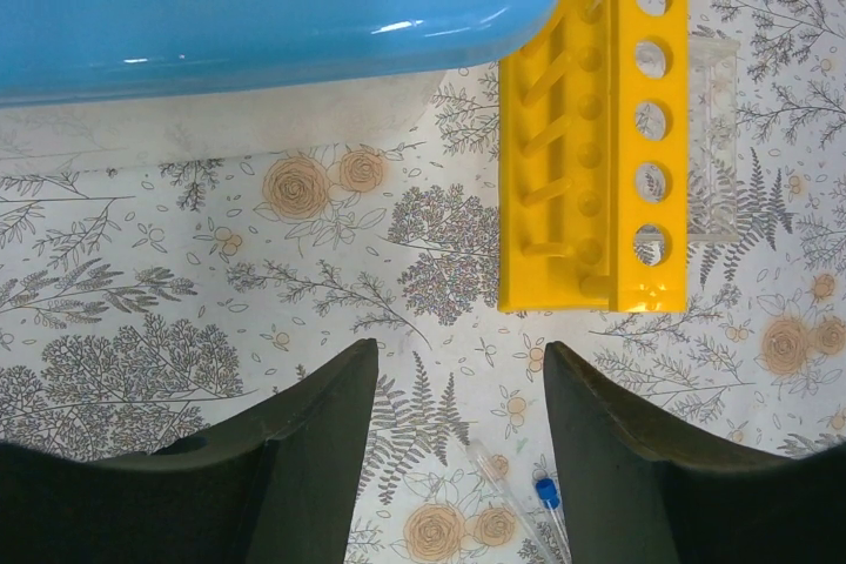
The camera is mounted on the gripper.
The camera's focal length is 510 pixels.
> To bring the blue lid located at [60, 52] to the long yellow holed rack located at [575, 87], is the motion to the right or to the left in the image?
right
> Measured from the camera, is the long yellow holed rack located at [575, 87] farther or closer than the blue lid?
farther
